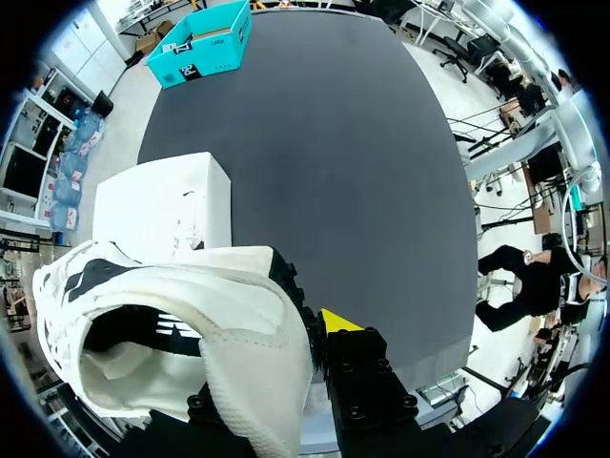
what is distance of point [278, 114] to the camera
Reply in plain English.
The depth of point [278, 114] is 17 inches.
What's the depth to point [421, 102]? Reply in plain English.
Along the camera's viewing axis, point [421, 102] is 19 inches out.
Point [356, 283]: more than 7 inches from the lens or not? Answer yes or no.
yes
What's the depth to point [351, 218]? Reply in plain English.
The estimated depth of point [351, 218] from the camera is 17 inches.
